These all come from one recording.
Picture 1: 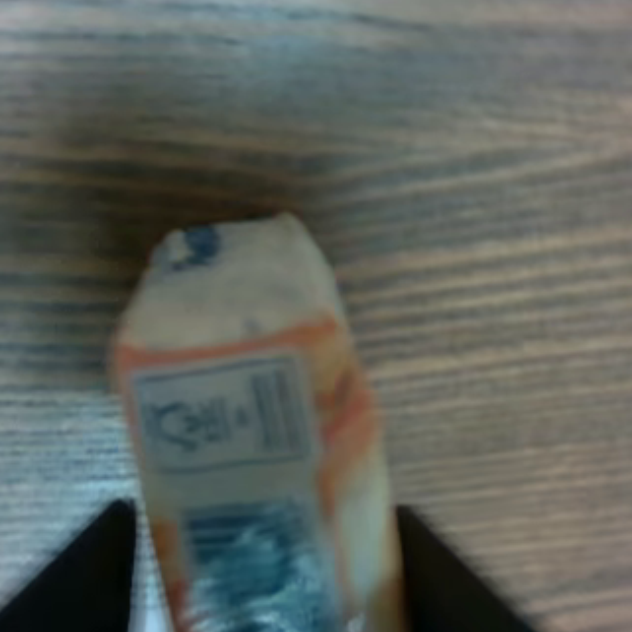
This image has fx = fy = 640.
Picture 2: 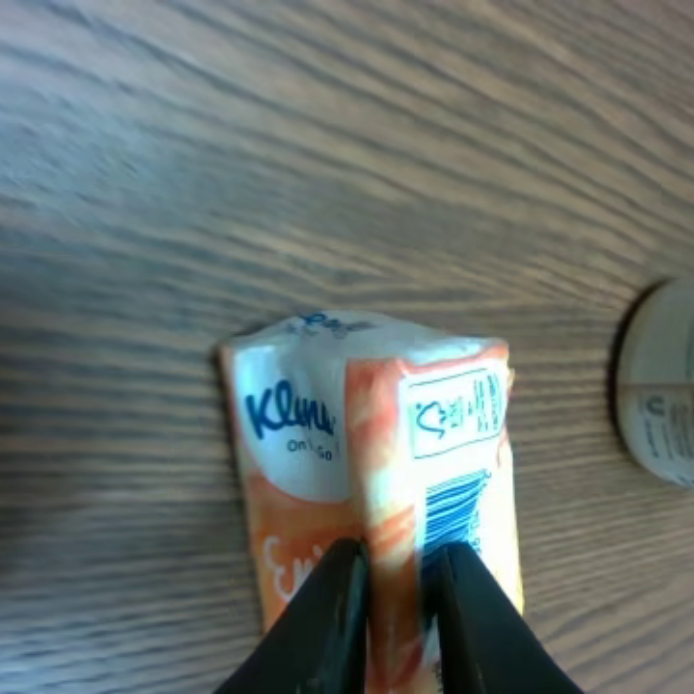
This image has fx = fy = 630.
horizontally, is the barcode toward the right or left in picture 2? right
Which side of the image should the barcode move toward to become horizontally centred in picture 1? right
